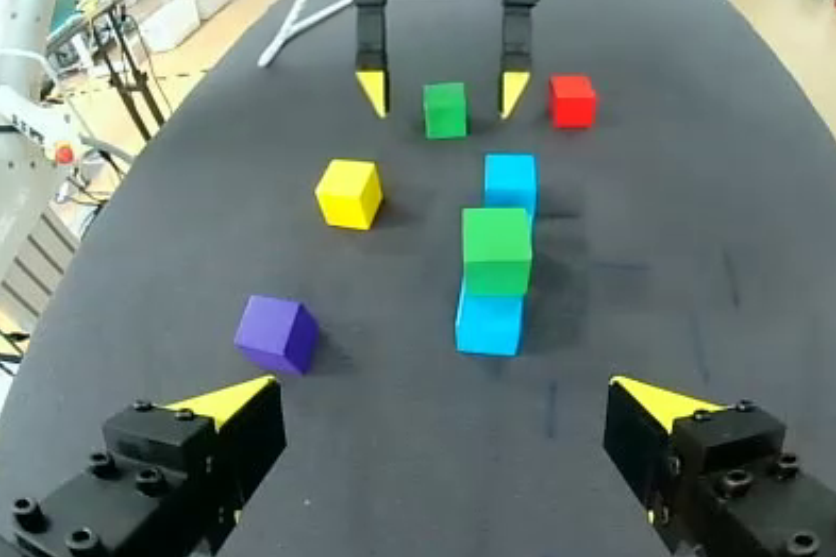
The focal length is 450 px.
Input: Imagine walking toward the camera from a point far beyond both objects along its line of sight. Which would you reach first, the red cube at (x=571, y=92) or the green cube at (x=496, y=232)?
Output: The red cube.
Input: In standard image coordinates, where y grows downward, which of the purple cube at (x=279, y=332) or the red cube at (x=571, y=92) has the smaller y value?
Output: The red cube.
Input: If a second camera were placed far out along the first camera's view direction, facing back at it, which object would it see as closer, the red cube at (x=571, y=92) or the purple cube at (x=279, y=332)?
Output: The red cube.
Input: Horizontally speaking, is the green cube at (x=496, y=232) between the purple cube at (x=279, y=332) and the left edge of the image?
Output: No.
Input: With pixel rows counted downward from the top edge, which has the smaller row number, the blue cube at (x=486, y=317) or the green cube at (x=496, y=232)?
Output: The green cube.
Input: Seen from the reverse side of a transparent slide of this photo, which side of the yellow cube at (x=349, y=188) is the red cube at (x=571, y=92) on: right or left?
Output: Left.
